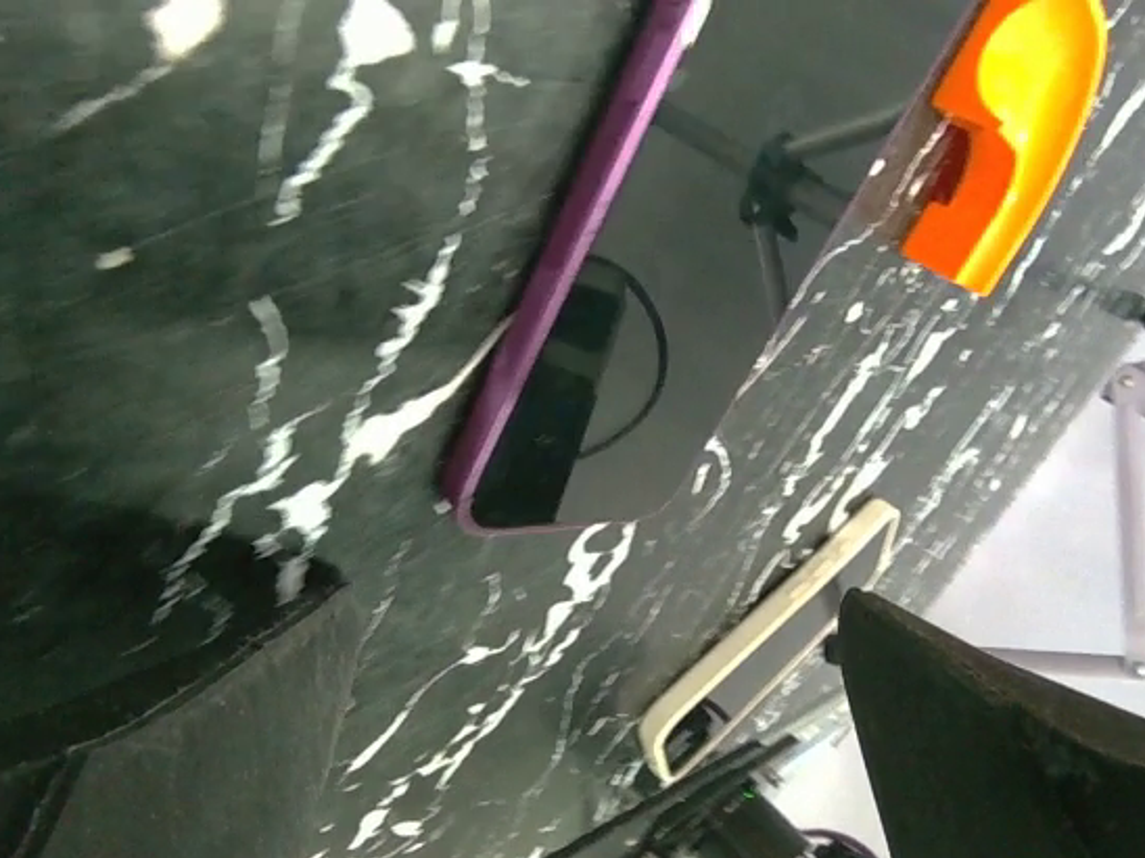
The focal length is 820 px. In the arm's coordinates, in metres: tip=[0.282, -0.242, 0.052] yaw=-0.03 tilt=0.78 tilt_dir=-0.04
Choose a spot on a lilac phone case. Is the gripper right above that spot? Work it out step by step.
Lilac phone case: at (657, 51)
Going straight down, the gripper lands at: (506, 528)
Error right in the picture ≈ 0.038 m
Error up in the picture ≈ 0.079 m
Picture right, in the arm's axes = (cos(yaw), sin(yaw)) = (cos(-0.03), sin(-0.03)) = (1.000, -0.030)
Picture up, in the arm's axes = (-sin(yaw), cos(yaw)) = (0.030, 1.000)
Move = error right × picture right + error up × picture up = 0.038 × (1.000, -0.030) + 0.079 × (0.030, 1.000) = (0.040, 0.078) m
Goal = tip + move = (0.282, -0.242) + (0.040, 0.078) = (0.322, -0.164) m
Length of the move = √(0.040² + 0.078²) = 0.088 m
Lined up (within 0.02 m)? 0.088 ≥ 0.02, so no
